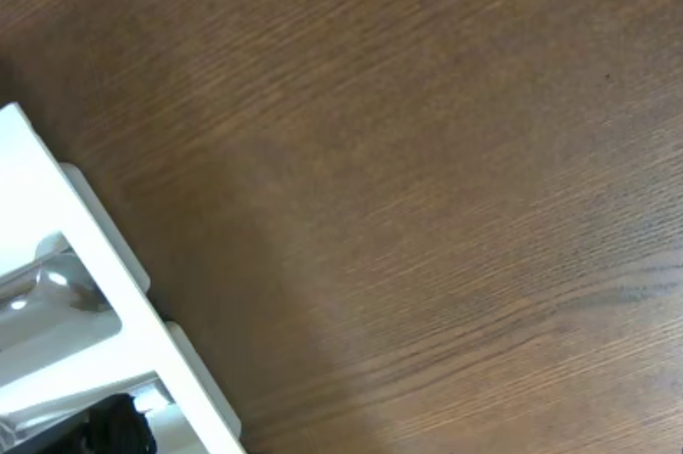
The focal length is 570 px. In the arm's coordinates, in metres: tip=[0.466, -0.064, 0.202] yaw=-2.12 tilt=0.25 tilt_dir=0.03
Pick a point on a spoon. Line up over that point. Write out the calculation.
Spoon: at (56, 282)
Going straight down, the gripper lands at: (471, 197)
Error right in the picture: about -0.251 m
Error up in the picture: about -0.060 m
Picture right, in the arm's axes = (cos(yaw), sin(yaw)) = (cos(-2.12), sin(-2.12)) = (-0.522, -0.853)
Picture up, in the arm's axes = (-sin(yaw), cos(yaw)) = (0.853, -0.522)
Move = error right * picture right + error up * picture up = -0.251 * (-0.522, -0.853) + (-0.060) * (0.853, -0.522) = (0.080, 0.245) m
Goal = tip + move = (0.466, -0.064) + (0.080, 0.245) = (0.546, 0.181) m
Distance to move = sqrt(0.080^2 + 0.245^2) = 0.258 m
Lined up already (within 0.02 m)? 0.258 >= 0.02, so no
